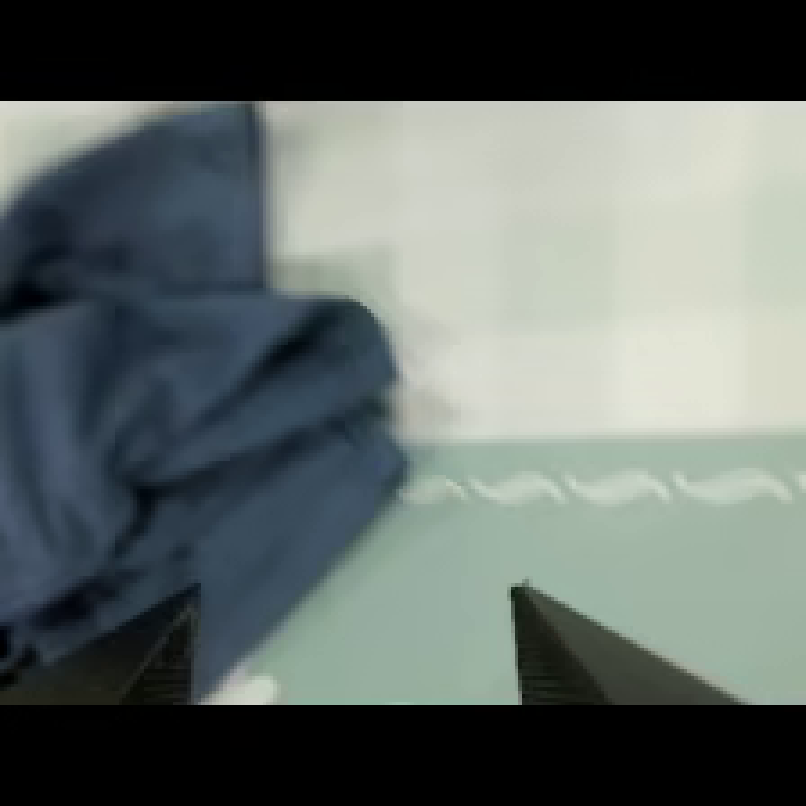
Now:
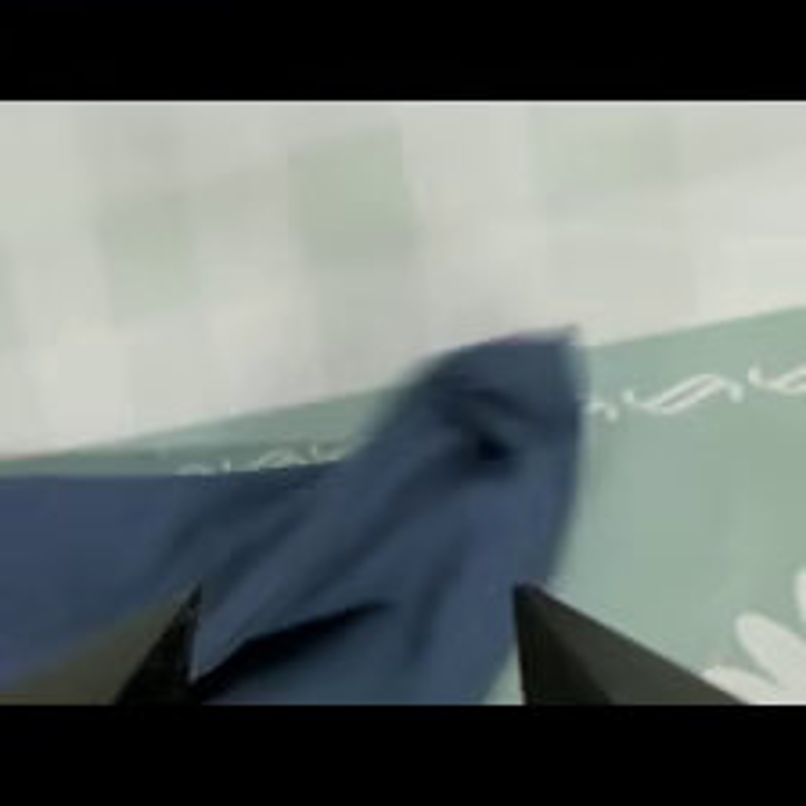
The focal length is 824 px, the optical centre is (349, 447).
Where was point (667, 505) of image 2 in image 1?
out of view
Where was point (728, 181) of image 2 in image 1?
out of view
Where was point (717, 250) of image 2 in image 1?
out of view
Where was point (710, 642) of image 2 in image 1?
out of view
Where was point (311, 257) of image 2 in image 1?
[502, 294]
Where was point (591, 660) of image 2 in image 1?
on the gripper
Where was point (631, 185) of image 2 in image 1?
out of view
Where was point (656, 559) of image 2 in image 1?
out of view
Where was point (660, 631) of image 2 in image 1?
out of view
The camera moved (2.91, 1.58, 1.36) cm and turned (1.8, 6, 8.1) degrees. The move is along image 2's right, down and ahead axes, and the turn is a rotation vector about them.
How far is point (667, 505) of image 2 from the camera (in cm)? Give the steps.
Same point in image 1: out of view, so can't triangulate
Estimated depth ≈ 26.0 cm
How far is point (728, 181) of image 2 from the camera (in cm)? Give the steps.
Same point in image 1: out of view, so can't triangulate
Estimated depth ≈ 24.1 cm
